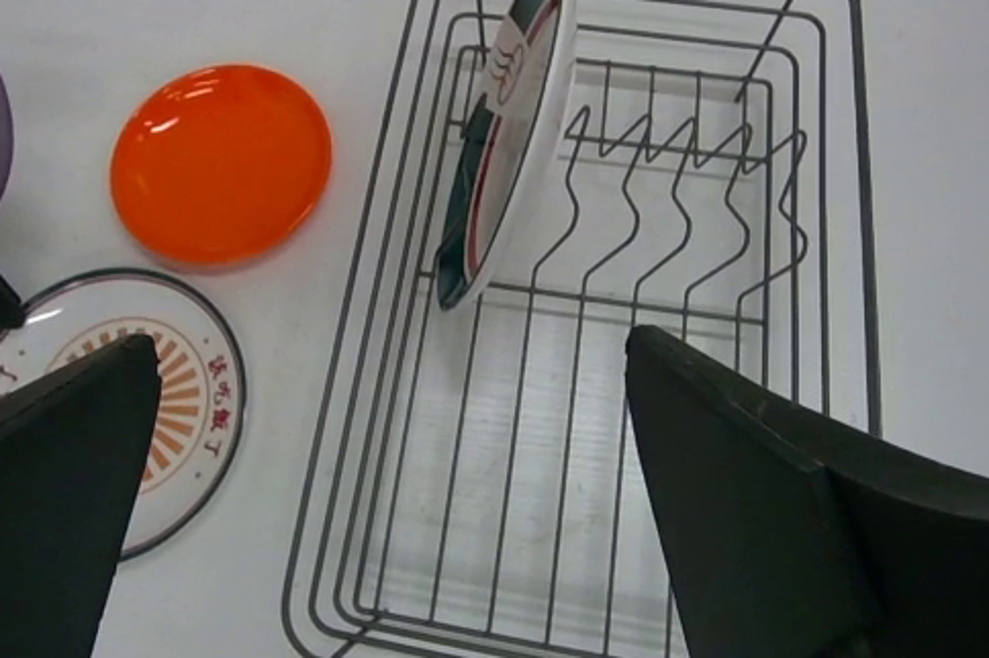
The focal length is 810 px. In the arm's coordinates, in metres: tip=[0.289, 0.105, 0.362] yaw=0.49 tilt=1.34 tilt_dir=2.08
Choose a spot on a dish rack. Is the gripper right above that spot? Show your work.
Dish rack: pixel (477, 548)
Where the gripper would land: (453, 545)
Offset right in the picture ~ 0.012 m
Offset up in the picture ~ -0.002 m
Picture right, in the arm's axes = (cos(yaw), sin(yaw)) = (cos(0.49), sin(0.49)) = (0.882, 0.471)
Picture up, in the arm's axes = (-sin(yaw), cos(yaw)) = (-0.471, 0.882)
Move = offset right * picture right + offset up * picture up = 0.012 * (0.882, 0.471) + (-0.002) * (-0.471, 0.882) = (0.012, 0.004) m
Target = tip + move = (0.289, 0.105) + (0.012, 0.004) = (0.301, 0.109) m
Distance to move = sqrt(0.012**2 + 0.004**2) = 0.013 m
Lined up (within 0.02 m)? 0.013 < 0.02, so yes
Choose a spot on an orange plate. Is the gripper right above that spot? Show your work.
Orange plate: pixel (221, 160)
Where the gripper would land: (453, 545)
Offset right in the picture ~ -0.151 m
Offset up in the picture ~ 0.247 m
Picture right, in the arm's axes = (cos(yaw), sin(yaw)) = (cos(0.49), sin(0.49)) = (0.882, 0.471)
Picture up, in the arm's axes = (-sin(yaw), cos(yaw)) = (-0.471, 0.882)
Move = offset right * picture right + offset up * picture up = -0.151 * (0.882, 0.471) + 0.247 * (-0.471, 0.882) = (-0.250, 0.147) m
Target = tip + move = (0.289, 0.105) + (-0.250, 0.147) = (0.039, 0.252) m
Distance to move = sqrt((-0.250)**2 + 0.147**2) = 0.290 m
Lined up (within 0.02 m)? 0.290 >= 0.02, so no
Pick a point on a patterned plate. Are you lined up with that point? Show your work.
Patterned plate: pixel (90, 309)
Where the gripper would land: (453, 545)
Offset right in the picture ~ -0.229 m
Offset up in the picture ~ 0.144 m
Picture right, in the arm's axes = (cos(yaw), sin(yaw)) = (cos(0.49), sin(0.49)) = (0.882, 0.471)
Picture up, in the arm's axes = (-sin(yaw), cos(yaw)) = (-0.471, 0.882)
Move = offset right * picture right + offset up * picture up = -0.229 * (0.882, 0.471) + 0.144 * (-0.471, 0.882) = (-0.270, 0.019) m
Target = tip + move = (0.289, 0.105) + (-0.270, 0.019) = (0.019, 0.124) m
Distance to move = sqrt((-0.270)**2 + 0.019**2) = 0.271 m
Lined up (within 0.02 m)? 0.271 >= 0.02, so no
